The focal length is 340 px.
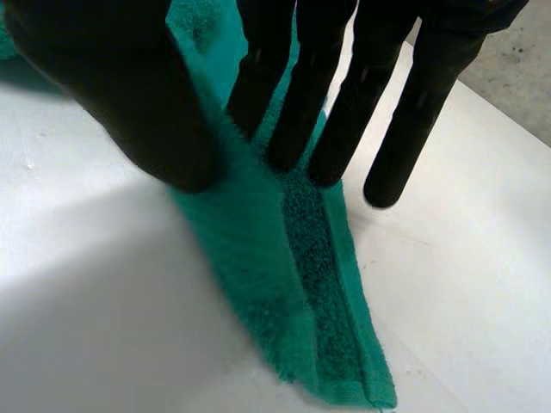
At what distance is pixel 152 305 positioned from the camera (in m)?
0.114

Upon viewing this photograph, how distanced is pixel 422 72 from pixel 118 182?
118 mm

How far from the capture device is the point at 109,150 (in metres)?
0.142

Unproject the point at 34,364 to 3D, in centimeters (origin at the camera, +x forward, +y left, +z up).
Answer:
(9.6, 6.8, -4.6)

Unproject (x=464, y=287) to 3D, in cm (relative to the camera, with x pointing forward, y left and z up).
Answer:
(18.0, -10.3, -4.5)

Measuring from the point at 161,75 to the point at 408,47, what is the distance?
1.894ft

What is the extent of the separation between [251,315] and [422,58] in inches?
3.97

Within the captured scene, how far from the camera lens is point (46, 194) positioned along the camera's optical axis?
12.2 cm

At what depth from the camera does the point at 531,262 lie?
0.227 m

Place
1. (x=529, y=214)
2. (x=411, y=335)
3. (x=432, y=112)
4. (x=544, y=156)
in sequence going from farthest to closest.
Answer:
(x=544, y=156)
(x=529, y=214)
(x=411, y=335)
(x=432, y=112)

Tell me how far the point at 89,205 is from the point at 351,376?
0.112 m

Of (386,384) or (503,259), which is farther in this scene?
(503,259)

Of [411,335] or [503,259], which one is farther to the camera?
[503,259]

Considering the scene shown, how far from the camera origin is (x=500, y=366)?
156 millimetres

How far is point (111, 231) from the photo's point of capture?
12.3cm

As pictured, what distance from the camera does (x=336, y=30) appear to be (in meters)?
0.120

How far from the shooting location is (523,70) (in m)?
0.500

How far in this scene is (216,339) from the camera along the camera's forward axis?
116 mm

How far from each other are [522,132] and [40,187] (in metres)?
0.579

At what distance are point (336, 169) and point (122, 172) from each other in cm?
8.6

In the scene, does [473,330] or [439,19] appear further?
[473,330]

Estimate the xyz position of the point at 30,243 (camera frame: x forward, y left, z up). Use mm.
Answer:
(112, 81, -13)

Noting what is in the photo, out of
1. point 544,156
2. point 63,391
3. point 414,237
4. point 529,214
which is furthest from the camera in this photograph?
point 544,156
